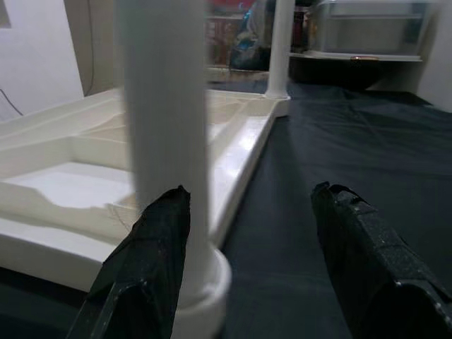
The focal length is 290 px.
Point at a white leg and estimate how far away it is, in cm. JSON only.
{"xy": [160, 32], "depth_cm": 9.9}
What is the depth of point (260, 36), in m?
1.16
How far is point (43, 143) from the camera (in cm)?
33.1
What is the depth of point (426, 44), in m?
0.78
